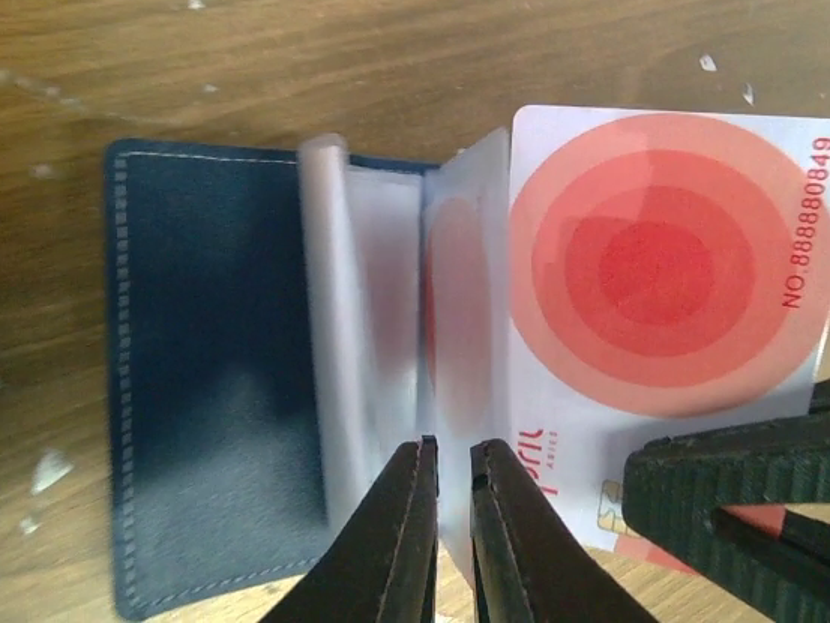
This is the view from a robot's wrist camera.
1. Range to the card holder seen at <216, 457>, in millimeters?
141
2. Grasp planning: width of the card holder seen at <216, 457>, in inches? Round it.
2
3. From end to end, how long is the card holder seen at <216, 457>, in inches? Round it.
4
